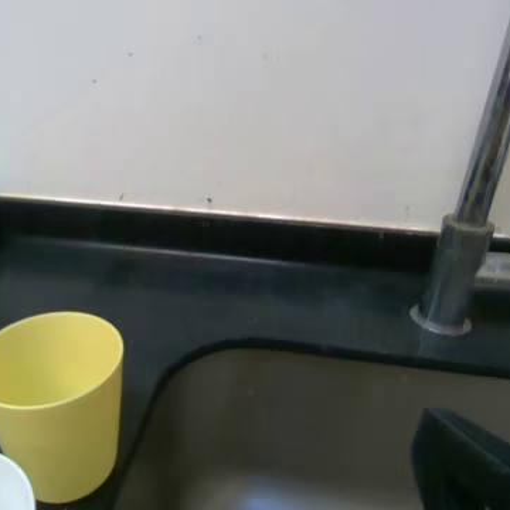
- is the yellow cup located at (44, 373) on the right of the claw? Yes or no?
- No.
- To get to the yellow cup, must the faucet move right or left in the picture?
- Left.
- The yellow cup stays where it is. Does the faucet need to move up or down in the image to get there?
- Down.
